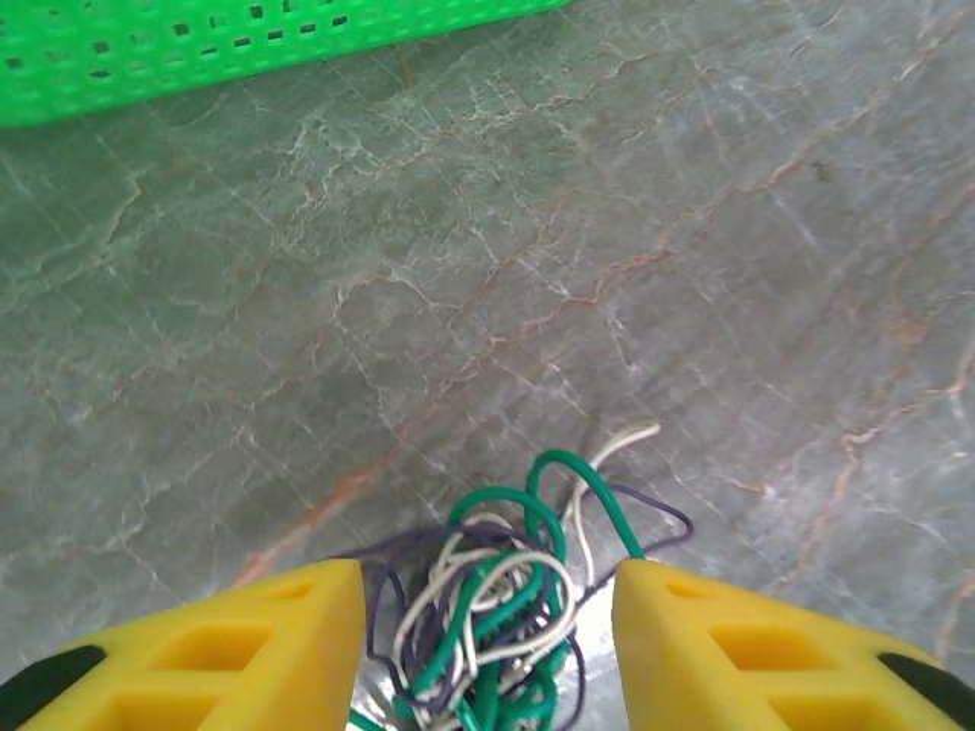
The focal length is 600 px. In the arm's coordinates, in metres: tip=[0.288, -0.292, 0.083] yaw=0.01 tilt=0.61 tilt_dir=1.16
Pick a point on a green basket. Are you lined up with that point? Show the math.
Green basket: pixel (76, 57)
Going straight down, the gripper lands at: (419, 523)
Gap right in the image ≈ -0.071 m
Gap up in the image ≈ 0.096 m
Image right, in the arm's axes = (cos(yaw), sin(yaw)) = (cos(0.01), sin(0.01)) = (1.000, 0.010)
Image up, in the arm's axes = (-sin(yaw), cos(yaw)) = (-0.010, 1.000)
Move = gap right * image right + gap up * image up = -0.071 * (1.000, 0.010) + 0.096 * (-0.010, 1.000) = (-0.072, 0.095) m
Target = tip + move = (0.288, -0.292) + (-0.072, 0.095) = (0.216, -0.197) m
Length of the move = sqrt((-0.072)^2 + 0.095^2) = 0.119 m
Lined up (within 0.02 m)? 0.119 >= 0.02, so no
